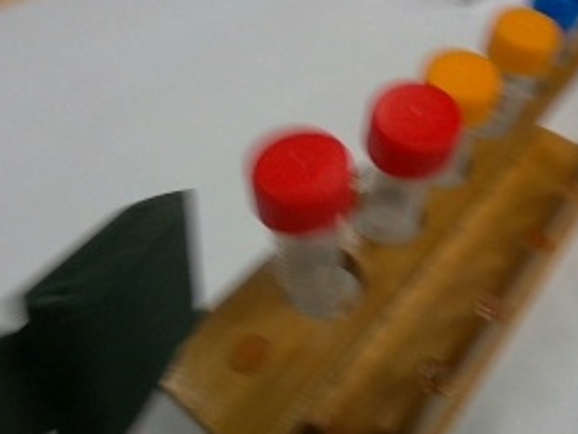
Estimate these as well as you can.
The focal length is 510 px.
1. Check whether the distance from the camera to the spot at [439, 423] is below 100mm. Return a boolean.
false
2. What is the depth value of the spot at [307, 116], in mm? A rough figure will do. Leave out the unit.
308
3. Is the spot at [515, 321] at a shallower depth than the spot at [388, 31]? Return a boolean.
true
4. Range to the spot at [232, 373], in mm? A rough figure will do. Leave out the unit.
123
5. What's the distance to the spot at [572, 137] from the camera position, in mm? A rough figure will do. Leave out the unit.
294
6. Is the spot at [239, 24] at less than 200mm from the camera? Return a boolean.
false
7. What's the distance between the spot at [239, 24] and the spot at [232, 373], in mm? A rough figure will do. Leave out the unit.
301
